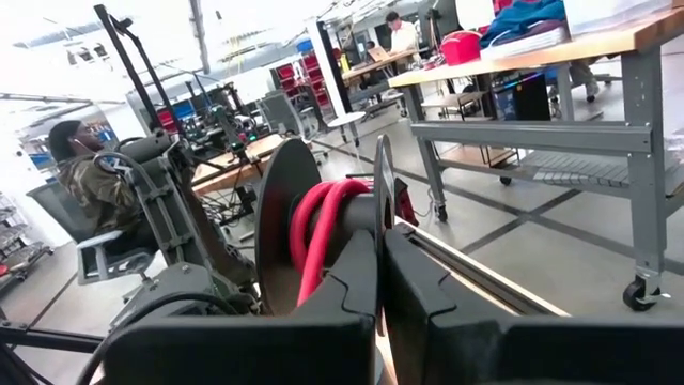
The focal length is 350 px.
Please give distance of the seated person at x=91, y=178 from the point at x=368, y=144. The actual distance between the seated person at x=91, y=178 and the point at x=368, y=144 is close to 3.29 m.
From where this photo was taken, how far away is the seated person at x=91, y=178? In camera coordinates, the seated person at x=91, y=178 has a depth of 2.17 m.
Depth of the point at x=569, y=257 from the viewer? The point at x=569, y=257 appears at a camera distance of 1.63 m.
